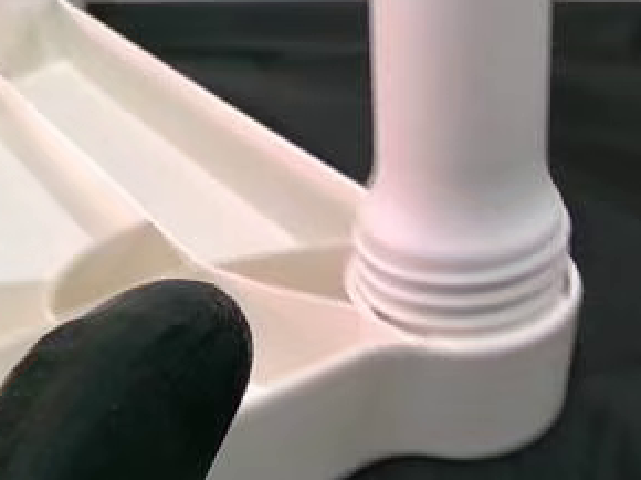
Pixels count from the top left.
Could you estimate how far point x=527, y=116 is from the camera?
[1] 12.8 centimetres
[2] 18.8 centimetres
[2]
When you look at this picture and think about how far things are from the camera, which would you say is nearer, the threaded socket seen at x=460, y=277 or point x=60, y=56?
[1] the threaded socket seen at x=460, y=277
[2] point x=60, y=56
[1]
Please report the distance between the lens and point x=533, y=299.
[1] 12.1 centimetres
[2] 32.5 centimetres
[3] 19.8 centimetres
[3]
